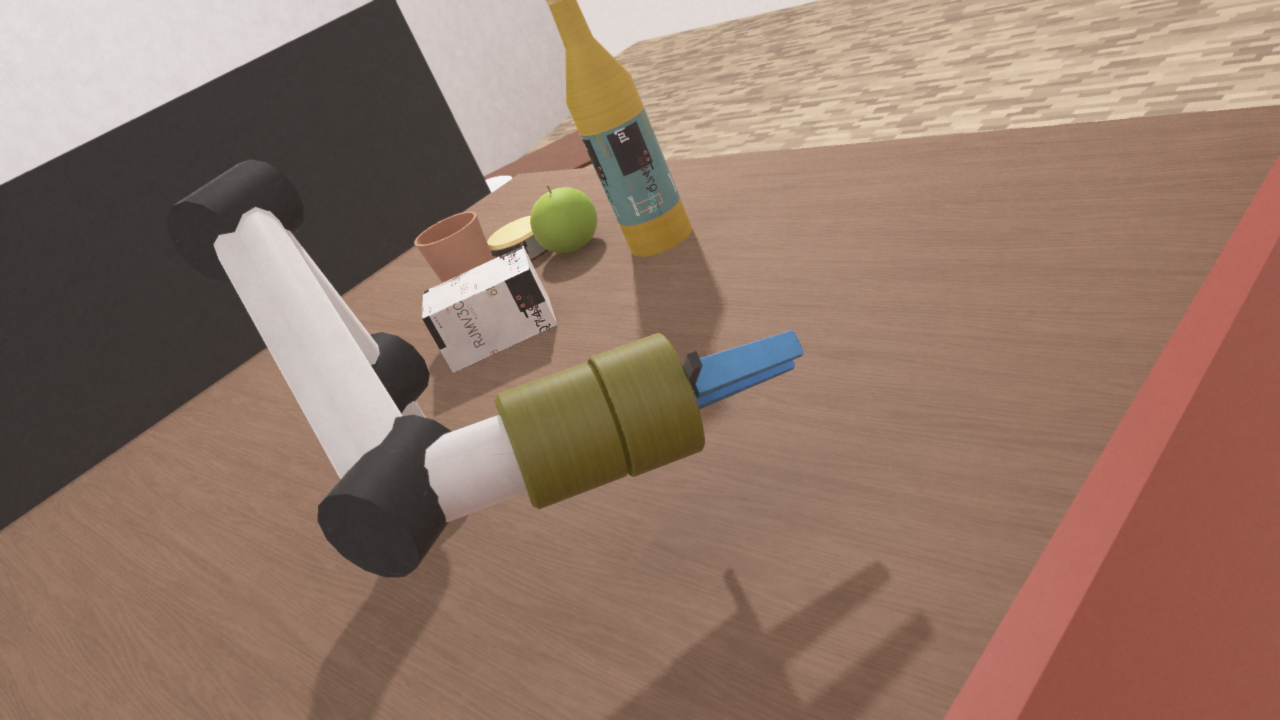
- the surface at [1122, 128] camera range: 0.897m.
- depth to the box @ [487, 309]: 0.997m.
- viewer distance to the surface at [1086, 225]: 0.777m.
